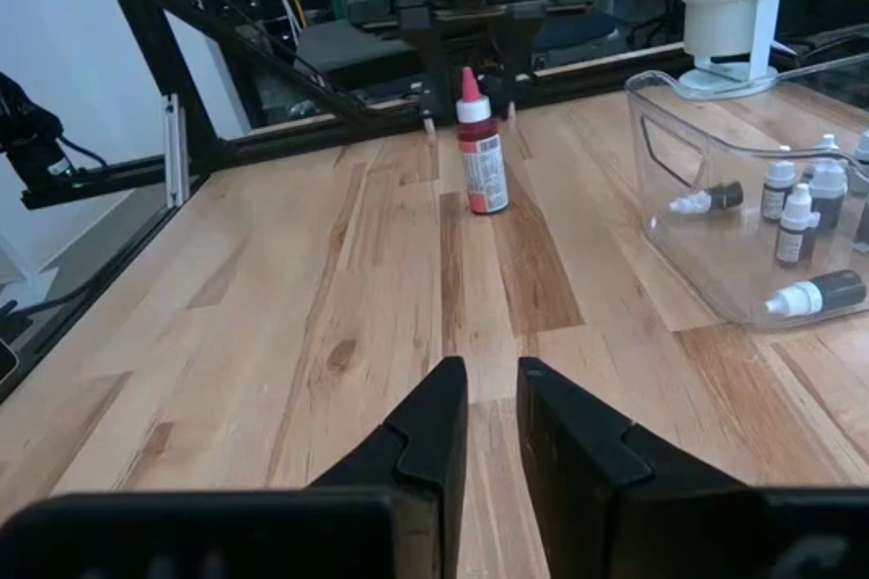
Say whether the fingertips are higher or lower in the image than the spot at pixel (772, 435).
Higher.
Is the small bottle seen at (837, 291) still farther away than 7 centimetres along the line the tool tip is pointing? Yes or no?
Yes.
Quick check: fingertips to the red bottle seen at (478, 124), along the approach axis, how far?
348 millimetres.
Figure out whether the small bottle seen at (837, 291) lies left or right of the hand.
Right.
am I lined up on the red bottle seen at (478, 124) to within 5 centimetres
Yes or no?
Yes.
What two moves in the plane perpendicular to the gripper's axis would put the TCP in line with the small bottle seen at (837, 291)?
199 millimetres to the right / 43 millimetres down.
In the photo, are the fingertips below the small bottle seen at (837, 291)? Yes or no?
Yes.
